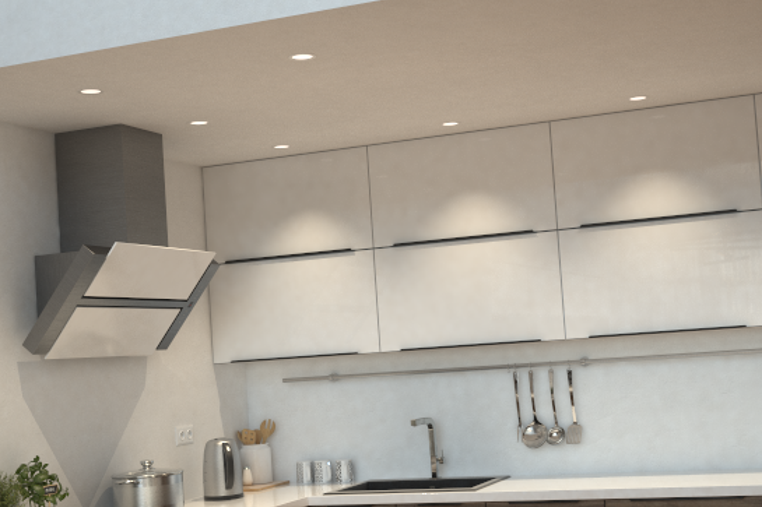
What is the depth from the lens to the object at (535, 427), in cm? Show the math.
Edge pixels: (549, 367), (549, 443)
Physical size across the line of sight ≈ 34.4 cm
Size in the image = 443 - 367 = 76 px
Focal length ≈ 1240 px
Depth = focal length × physical size / size in the image = 1240 × 34.4 / 76 = 561.3 cm
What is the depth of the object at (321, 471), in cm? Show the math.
Edge pixels: (295, 472), (353, 472)
Physical size across the line of sight ≈ 27.6 cm
Size in the image = 353 - 295 = 58 px
Depth = focal length × physical size / size in the image = 1240 × 27.6 / 58 = 590.1 cm
